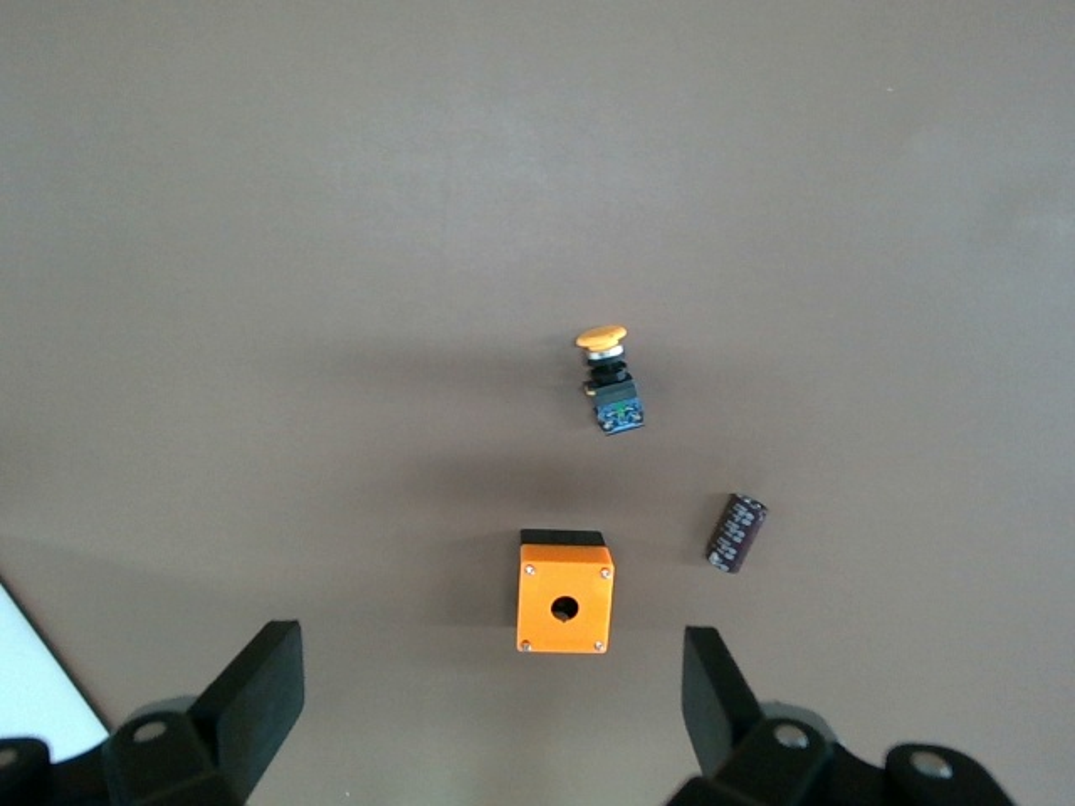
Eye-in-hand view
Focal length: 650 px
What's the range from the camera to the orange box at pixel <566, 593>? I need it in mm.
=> Close to 501mm.
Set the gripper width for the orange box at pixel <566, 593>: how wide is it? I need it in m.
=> Maybe 0.073m.
